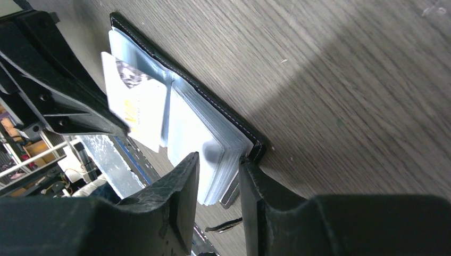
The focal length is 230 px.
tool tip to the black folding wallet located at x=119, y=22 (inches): 5.0
